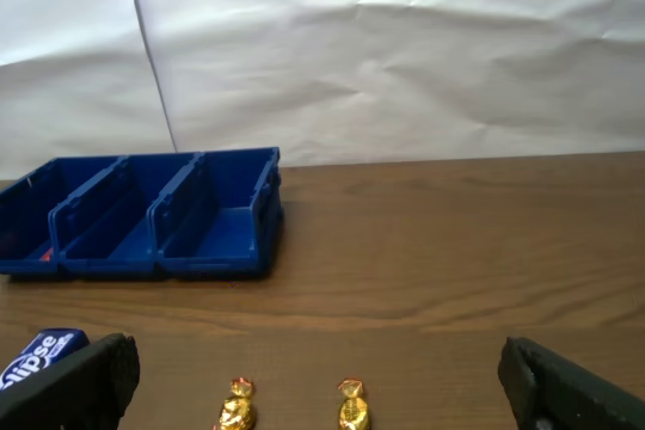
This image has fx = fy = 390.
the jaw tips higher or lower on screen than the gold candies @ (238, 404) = higher
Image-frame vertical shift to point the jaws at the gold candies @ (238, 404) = down
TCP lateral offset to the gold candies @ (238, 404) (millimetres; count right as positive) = -58
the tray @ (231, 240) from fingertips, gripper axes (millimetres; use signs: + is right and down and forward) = [-112, 162, 309]
